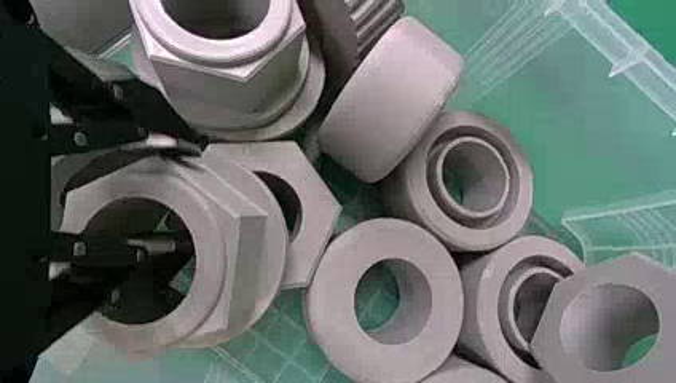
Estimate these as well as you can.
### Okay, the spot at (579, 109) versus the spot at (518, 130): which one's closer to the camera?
It looks like the spot at (579, 109) is nearer.

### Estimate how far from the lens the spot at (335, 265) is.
Depth: 19.9 cm.

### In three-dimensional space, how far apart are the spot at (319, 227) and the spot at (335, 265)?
Straight line: 2.4 cm.

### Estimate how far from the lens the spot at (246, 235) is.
It's 15.9 cm away.

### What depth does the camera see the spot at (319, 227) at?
20.1 cm or so.

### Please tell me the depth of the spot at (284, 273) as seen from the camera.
Looks like 18.6 cm.

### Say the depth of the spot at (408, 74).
The depth is 18.1 cm.

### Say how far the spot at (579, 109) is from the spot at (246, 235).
Somewhere around 20.6 cm.

